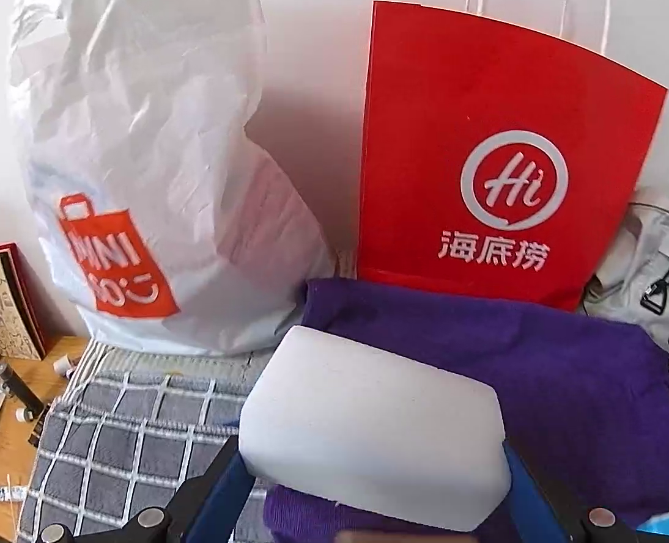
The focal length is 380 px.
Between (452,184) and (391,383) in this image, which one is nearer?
(391,383)

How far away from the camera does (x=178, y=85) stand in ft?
0.534

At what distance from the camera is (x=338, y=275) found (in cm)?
34.6

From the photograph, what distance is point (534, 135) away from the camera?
22.8 cm

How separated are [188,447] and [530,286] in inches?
12.73

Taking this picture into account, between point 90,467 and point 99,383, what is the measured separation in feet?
0.268

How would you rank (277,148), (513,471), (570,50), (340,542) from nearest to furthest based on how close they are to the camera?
(513,471)
(340,542)
(570,50)
(277,148)

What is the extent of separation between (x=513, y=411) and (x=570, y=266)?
0.143 metres

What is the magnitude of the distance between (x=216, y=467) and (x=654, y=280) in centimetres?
42.1

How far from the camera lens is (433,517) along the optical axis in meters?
0.093

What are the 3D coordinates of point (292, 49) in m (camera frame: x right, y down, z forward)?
(-0.044, -0.212, 0.310)

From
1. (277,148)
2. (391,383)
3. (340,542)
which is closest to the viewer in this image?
(391,383)

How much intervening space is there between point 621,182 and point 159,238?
0.334 meters

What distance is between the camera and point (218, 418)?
0.269 m

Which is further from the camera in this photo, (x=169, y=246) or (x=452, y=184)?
(x=452, y=184)

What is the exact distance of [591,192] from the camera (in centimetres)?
24.6

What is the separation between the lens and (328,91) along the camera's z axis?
333mm

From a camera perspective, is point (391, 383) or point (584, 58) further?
point (584, 58)

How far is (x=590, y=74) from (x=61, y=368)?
0.745m

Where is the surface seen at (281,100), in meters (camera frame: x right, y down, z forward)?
(-0.054, -0.169, 0.341)

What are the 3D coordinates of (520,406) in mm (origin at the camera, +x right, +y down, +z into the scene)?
(156, 110, 273)

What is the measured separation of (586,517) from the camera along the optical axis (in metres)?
0.054

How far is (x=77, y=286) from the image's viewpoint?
25.5cm
